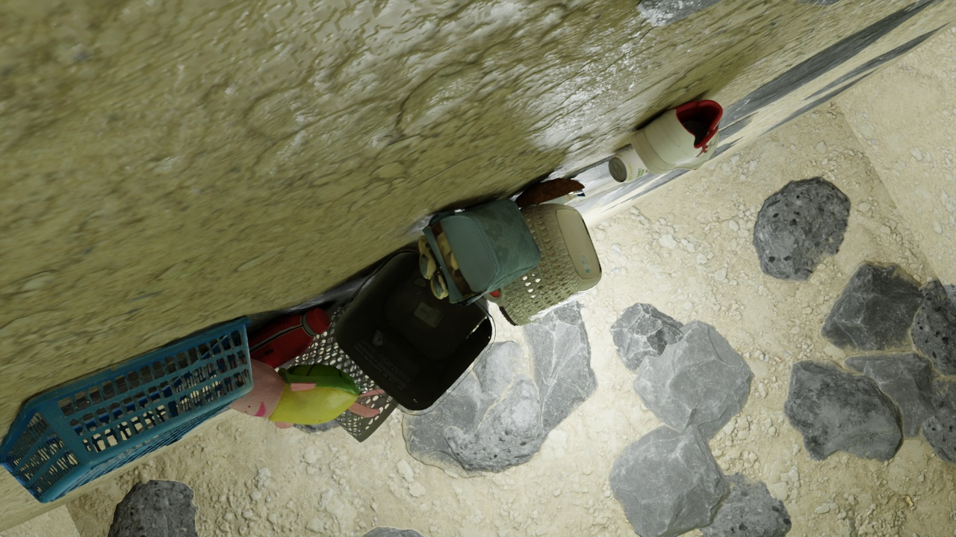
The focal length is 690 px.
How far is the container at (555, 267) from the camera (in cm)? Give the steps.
Edges: (484, 297), (590, 238)
Actual size ≈ 19.3 cm
Apparent size = √((590 - 484)² + (297 - 238)²) = 121 px
Depth = focal length · actual size / apparent size = 690 · 19.3 / 121 = 110.1 cm
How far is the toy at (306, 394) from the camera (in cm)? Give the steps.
Edges: (253, 381), (380, 412)
Actual size ≈ 19.0 cm
Apparent size = √((380 - 253)² + (412 - 381)²) = 131 px
Depth = focal length · actual size / apparent size = 690 · 19.0 / 131 = 100.1 cm
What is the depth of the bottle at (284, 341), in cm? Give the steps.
Edges: (250, 358), (327, 315)
Actual size ≈ 13.1 cm
Apparent size = √((327 - 250)² + (358 - 315)²) = 88 px
Depth = focal length · actual size / apparent size = 690 · 13.1 / 88 = 102.7 cm
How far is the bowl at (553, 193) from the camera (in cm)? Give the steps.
Edges: (514, 202), (581, 183)
Actual size ≈ 10.3 cm
Apparent size = √((581 - 514)² + (202 - 183)²) = 70 px
Depth = focal length · actual size / apparent size = 690 · 10.3 / 70 = 101.5 cm
